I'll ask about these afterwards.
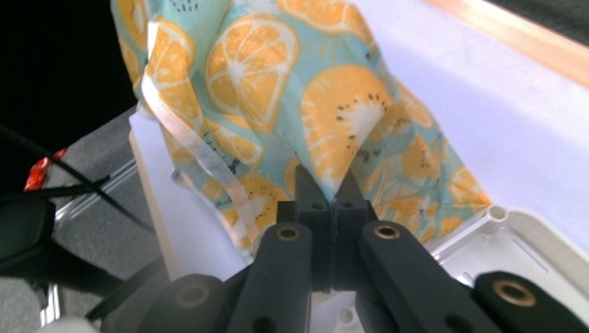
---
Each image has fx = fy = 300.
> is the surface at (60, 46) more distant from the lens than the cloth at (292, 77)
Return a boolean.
true
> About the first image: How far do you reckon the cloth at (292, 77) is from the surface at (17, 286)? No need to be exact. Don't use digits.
one hundred seventy-nine centimetres
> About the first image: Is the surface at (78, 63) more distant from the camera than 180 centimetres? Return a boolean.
false
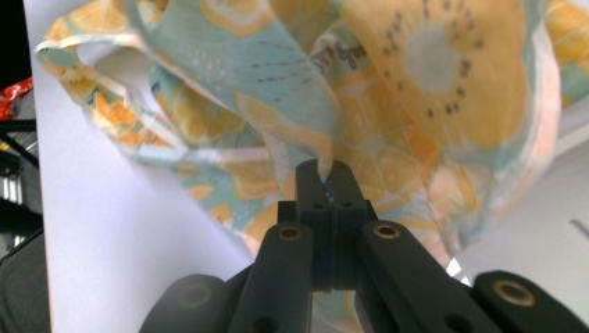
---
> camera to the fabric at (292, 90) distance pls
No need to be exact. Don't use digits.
ten centimetres
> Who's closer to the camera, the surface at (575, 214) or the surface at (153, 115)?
the surface at (575, 214)
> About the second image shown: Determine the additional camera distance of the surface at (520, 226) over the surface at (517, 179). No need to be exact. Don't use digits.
four centimetres
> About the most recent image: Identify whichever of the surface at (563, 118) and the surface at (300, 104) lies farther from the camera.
the surface at (563, 118)
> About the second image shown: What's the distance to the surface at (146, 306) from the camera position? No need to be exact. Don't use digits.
seventeen centimetres
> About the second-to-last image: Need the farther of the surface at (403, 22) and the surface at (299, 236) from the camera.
the surface at (403, 22)
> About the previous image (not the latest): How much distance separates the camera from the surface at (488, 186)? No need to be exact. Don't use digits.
thirty-one centimetres
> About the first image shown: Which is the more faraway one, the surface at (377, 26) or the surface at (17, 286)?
the surface at (17, 286)
